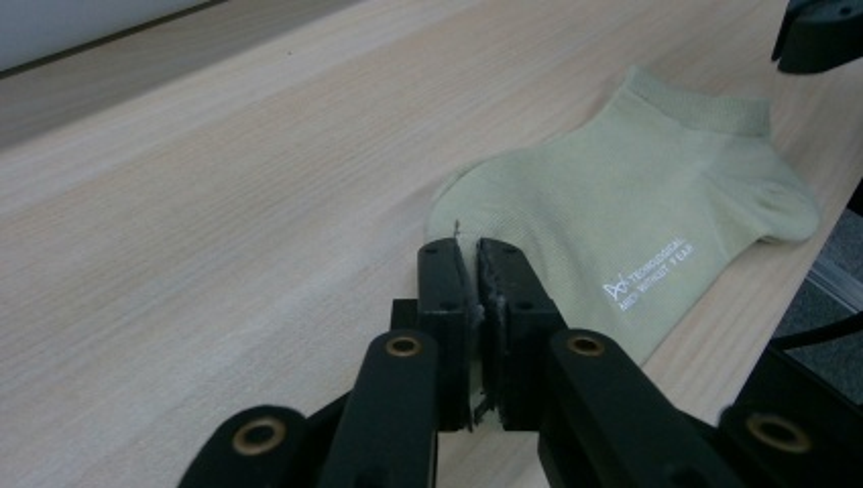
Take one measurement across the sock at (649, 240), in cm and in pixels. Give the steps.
Actual span ≈ 8.1 cm
Edges: (569, 134), (694, 300)
Span in the image = sqrt((694 - 569)^2 + (300 - 134)^2) = 208 px
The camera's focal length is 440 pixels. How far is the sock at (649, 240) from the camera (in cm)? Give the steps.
Depth = focal length * actual span / span in the image = 440 * 8.1 / 208 = 17.1 cm
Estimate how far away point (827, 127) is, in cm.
22.6
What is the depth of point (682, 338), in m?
0.147
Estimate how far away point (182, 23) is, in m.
0.182
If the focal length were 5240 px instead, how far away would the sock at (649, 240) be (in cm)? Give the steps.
Depth = focal length * actual span / span in the image = 5240 * 8.1 / 208 = 204.1 cm
